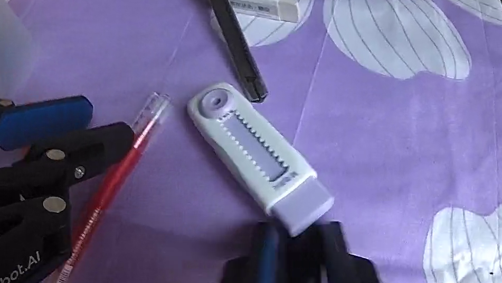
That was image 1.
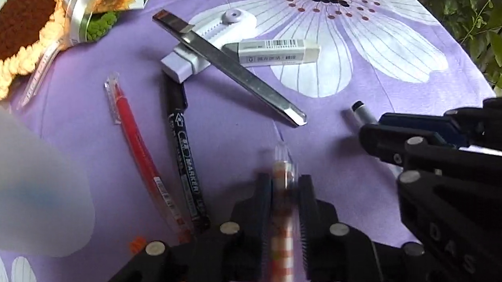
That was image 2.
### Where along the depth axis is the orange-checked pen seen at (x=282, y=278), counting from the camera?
3.9 inches

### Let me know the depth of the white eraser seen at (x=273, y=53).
6.1 inches

